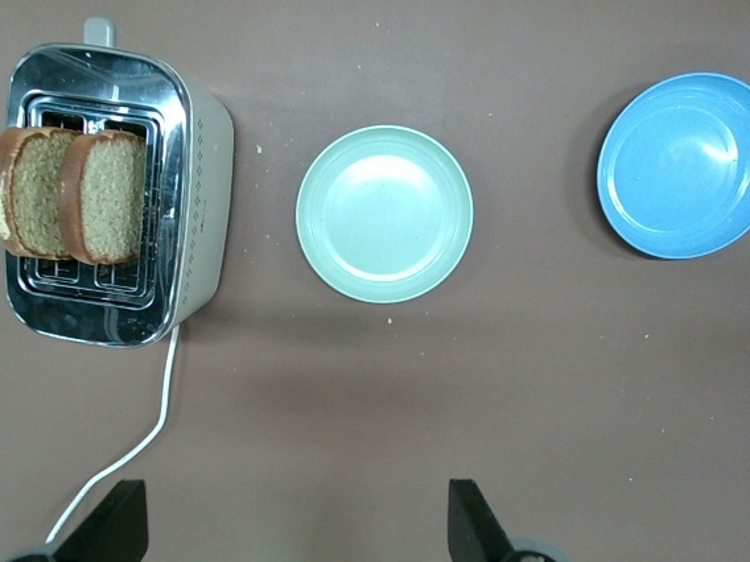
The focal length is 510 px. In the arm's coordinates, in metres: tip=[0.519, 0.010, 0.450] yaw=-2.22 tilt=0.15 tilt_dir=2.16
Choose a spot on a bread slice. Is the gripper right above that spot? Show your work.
Bread slice: at (27, 165)
Spot straight below the gripper: (341, 264)
Error right in the picture: about -0.230 m
Error up in the picture: about 0.113 m
Picture right, in the arm's axes = (cos(yaw), sin(yaw)) = (cos(-2.22), sin(-2.22)) = (-0.605, -0.797)
Picture up, in the arm's axes = (-sin(yaw), cos(yaw)) = (0.797, -0.605)
Move = error right * picture right + error up * picture up = -0.230 * (-0.605, -0.797) + 0.113 * (0.797, -0.605) = (0.229, 0.115) m
New position = tip + move = (0.519, 0.010) + (0.229, 0.115) = (0.748, 0.125) m
Distance to move = sqrt(0.229^2 + 0.115^2) = 0.256 m
Lined up (within 0.02 m)? 0.256 >= 0.02, so no
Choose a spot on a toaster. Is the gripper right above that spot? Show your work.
Toaster: at (91, 86)
Spot straight below the gripper: (341, 264)
Error right in the picture: about -0.192 m
Error up in the picture: about 0.174 m
Picture right, in the arm's axes = (cos(yaw), sin(yaw)) = (cos(-2.22), sin(-2.22)) = (-0.605, -0.797)
Picture up, in the arm's axes = (-sin(yaw), cos(yaw)) = (0.797, -0.605)
Move = error right * picture right + error up * picture up = -0.192 * (-0.605, -0.797) + 0.174 * (0.797, -0.605) = (0.255, 0.048) m
New position = tip + move = (0.519, 0.010) + (0.255, 0.048) = (0.774, 0.058) m
Distance to move = sqrt(0.255^2 + 0.048^2) = 0.259 m
Lined up (within 0.02 m)? 0.259 >= 0.02, so no
